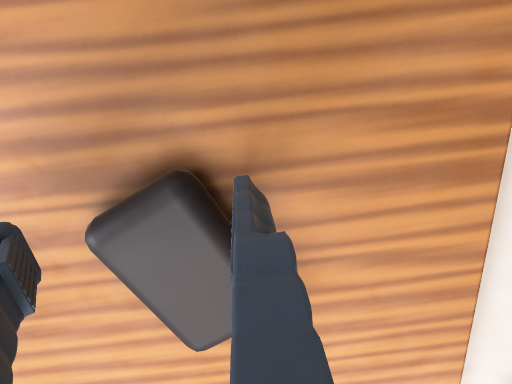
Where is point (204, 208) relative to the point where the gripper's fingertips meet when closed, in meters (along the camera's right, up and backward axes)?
(-0.021, -0.004, -0.003)

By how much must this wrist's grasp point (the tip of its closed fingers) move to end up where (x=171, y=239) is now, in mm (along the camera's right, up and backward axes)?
(-43, -24, -4)

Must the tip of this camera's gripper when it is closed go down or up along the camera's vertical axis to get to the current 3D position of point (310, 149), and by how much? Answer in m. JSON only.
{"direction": "up", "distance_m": 0.036}

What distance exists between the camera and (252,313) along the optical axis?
0.082m

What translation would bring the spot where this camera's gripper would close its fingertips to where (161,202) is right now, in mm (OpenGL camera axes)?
(-46, 0, 5)

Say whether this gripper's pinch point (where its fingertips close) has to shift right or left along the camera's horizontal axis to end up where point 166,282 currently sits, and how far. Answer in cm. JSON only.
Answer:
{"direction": "left", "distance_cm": 5.0}

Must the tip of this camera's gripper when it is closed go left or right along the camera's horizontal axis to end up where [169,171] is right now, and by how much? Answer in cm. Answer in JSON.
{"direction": "left", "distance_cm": 4.8}

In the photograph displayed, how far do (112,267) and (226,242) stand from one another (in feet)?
0.257

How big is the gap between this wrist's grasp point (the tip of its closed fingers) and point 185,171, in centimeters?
4.1

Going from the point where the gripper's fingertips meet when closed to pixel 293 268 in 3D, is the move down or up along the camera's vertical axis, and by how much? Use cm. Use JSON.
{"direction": "down", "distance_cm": 1.8}

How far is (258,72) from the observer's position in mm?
191

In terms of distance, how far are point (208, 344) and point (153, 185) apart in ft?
0.437

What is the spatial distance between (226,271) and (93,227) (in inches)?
3.61

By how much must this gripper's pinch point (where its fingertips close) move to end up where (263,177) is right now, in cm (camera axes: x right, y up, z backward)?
(1.7, 1.7, -2.6)

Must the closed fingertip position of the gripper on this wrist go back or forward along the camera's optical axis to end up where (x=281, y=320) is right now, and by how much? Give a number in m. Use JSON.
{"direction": "back", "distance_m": 0.114}

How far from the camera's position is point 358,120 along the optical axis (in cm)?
20.7

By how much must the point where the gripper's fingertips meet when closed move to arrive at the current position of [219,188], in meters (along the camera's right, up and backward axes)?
(-0.014, 0.009, -0.027)

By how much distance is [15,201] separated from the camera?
21.5 centimetres

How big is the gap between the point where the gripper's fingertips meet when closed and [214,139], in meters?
0.047

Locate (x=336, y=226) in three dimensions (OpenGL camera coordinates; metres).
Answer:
(0.063, -0.027, -0.239)
